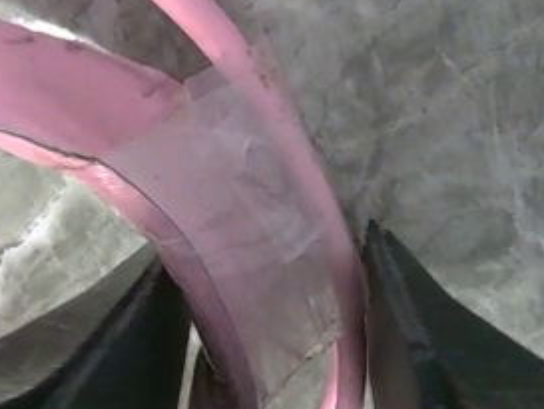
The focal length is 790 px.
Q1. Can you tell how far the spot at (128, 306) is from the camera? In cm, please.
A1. 10.4

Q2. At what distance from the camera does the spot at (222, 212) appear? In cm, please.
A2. 11.4

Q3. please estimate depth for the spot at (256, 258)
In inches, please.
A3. 4.6

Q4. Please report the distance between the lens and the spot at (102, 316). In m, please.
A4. 0.100

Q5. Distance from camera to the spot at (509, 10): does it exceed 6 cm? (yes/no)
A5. Yes

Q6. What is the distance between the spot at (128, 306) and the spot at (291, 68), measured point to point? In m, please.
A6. 0.055

